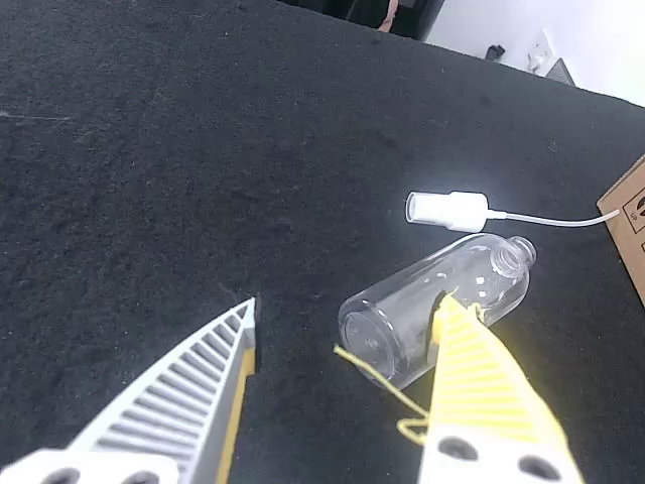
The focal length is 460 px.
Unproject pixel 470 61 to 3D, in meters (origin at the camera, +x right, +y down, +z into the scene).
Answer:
(0.136, -0.150, 0.393)

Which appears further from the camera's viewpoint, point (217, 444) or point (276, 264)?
point (276, 264)

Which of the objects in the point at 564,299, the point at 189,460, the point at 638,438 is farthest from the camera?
the point at 564,299

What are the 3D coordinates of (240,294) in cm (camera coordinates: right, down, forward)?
(-3.2, 2.7, 21.1)

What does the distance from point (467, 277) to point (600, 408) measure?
10.1 cm

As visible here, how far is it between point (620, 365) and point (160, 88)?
301mm

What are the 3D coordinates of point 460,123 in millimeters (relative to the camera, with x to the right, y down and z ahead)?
(108, -82, 332)

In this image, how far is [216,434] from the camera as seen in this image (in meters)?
0.09

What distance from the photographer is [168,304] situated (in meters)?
0.20

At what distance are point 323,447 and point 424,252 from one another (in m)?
0.12

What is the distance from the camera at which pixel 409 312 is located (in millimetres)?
178

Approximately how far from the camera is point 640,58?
3.398 feet

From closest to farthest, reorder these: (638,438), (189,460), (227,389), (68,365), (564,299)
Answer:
(189,460) < (227,389) < (68,365) < (638,438) < (564,299)

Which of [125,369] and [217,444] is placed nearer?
[217,444]

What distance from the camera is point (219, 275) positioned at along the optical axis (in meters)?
0.21

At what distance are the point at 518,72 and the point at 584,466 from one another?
0.32 meters

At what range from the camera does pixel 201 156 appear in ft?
0.84

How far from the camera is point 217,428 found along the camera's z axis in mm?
91

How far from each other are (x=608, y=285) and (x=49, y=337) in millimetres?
293

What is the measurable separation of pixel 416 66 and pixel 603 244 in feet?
0.62

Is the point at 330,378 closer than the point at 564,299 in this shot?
Yes

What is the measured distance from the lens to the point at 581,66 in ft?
4.08

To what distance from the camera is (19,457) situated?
0.16 m
